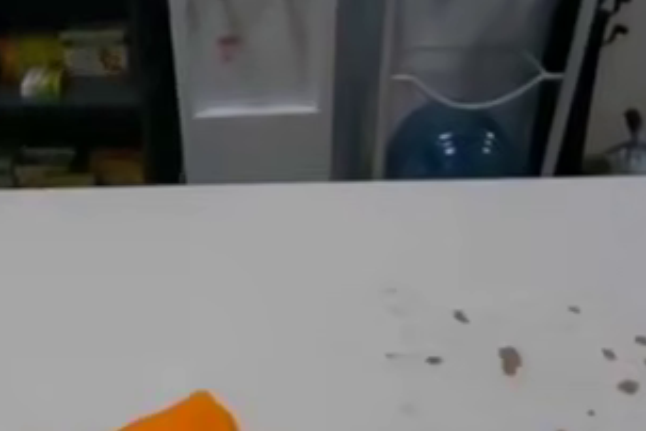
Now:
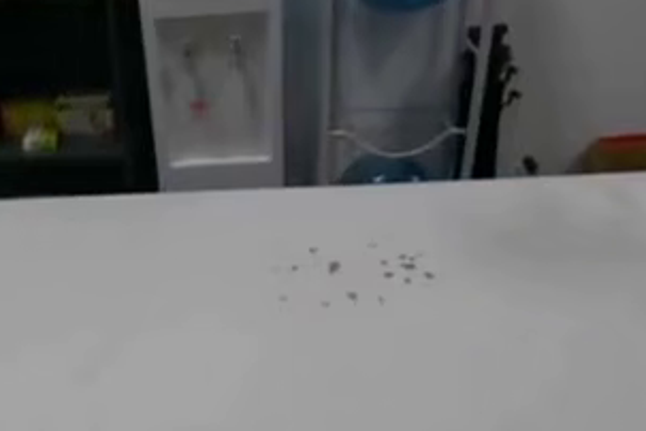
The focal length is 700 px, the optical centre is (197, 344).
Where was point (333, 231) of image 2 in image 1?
[495, 277]
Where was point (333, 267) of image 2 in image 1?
[516, 367]
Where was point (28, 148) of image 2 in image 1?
[27, 93]
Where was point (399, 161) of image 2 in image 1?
[472, 113]
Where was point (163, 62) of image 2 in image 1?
out of view
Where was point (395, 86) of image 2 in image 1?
[469, 19]
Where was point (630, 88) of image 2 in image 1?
out of view
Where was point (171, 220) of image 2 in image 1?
[198, 243]
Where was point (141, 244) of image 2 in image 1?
[144, 292]
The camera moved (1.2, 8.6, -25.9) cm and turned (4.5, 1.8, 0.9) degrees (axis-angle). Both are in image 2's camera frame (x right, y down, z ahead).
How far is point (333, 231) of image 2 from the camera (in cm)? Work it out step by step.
Same point in image 1: (495, 277)
Lens distortion: small
With the camera's turn undone = (495, 277) rotated by (-4.5, -1.8, -0.9) degrees = (467, 328)
Shift in x = 467 - 333 = 134 px
Pixels from centre = 467 - 197 = 270 px
Depth = (focal length * move right - pixels from centre * move ahead) / shift = (700 * 1.2 - 270 * (-25.9)) / 134 = (840 - (-6993)) / 134 = 7833 / 134 = 58.5 cm
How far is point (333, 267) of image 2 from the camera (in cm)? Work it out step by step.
Same point in image 1: (516, 367)
Lens distortion: small
With the camera's turn undone = (516, 367) rotated by (-4.5, -1.8, -0.9) degrees = (492, 417)
Shift in x = 492 - 333 = 159 px
Pixels from centre = 492 - 197 = 295 px
Depth = (focal length * move right - pixels from centre * move ahead) / shift = (700 * 1.2 - 295 * (-25.9)) / 159 = (840 - (-7640.5)) / 159 = 8480.5 / 159 = 53.3 cm
